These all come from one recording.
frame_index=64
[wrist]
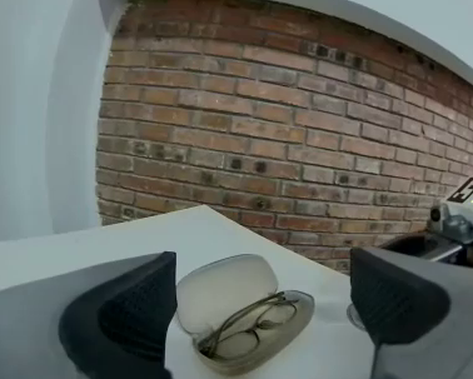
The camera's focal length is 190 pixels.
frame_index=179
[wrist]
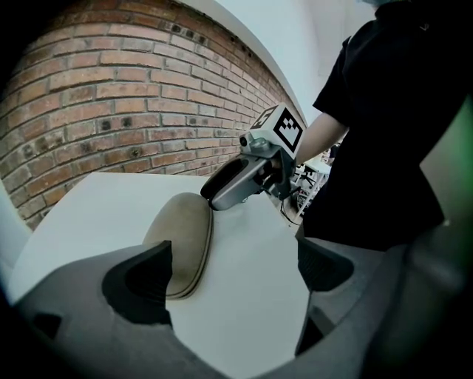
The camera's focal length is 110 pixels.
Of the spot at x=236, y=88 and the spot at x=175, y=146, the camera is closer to the spot at x=175, y=146.
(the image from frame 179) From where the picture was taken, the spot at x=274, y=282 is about 0.12 m away.
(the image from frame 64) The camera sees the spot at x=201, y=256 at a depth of 0.38 m.
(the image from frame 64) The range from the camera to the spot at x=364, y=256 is 0.07 m.
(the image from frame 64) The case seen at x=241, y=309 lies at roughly 0.22 m from the camera.
